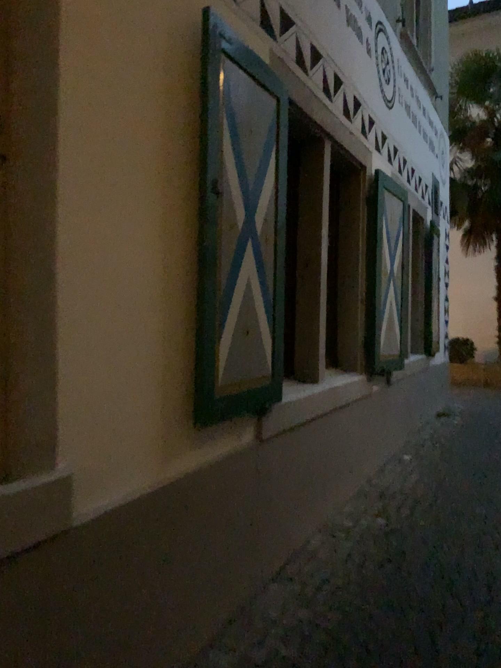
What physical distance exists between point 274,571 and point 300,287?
1.65 metres

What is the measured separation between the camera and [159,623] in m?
1.92

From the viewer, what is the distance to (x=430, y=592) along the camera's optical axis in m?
2.61

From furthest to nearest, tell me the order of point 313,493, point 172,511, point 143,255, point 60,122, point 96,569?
point 313,493, point 172,511, point 143,255, point 96,569, point 60,122

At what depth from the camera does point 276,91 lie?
2586 mm

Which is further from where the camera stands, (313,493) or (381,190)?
(381,190)

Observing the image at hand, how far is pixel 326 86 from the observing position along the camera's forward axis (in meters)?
3.28

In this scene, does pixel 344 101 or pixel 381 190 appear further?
pixel 381 190

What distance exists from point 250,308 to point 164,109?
879mm

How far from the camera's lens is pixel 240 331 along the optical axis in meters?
2.35

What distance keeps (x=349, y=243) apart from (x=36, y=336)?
3.16m

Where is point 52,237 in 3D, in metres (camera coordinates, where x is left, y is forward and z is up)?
(0.53, 1.49, 0.24)

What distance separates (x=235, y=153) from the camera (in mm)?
2266

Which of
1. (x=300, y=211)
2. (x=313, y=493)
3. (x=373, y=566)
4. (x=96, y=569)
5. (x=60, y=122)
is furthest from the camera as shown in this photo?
(x=300, y=211)

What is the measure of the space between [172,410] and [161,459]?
7.0 inches

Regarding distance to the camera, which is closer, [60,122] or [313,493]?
[60,122]

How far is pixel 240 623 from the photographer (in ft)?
7.56

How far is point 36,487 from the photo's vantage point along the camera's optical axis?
1.43 metres

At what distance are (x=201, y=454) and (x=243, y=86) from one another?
150 cm

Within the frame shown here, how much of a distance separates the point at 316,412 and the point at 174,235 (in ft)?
5.31

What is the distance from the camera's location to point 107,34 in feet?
5.44

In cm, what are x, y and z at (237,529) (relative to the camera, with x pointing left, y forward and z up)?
(5, 242, -89)

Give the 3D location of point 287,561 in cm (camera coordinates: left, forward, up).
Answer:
(-19, 284, -120)
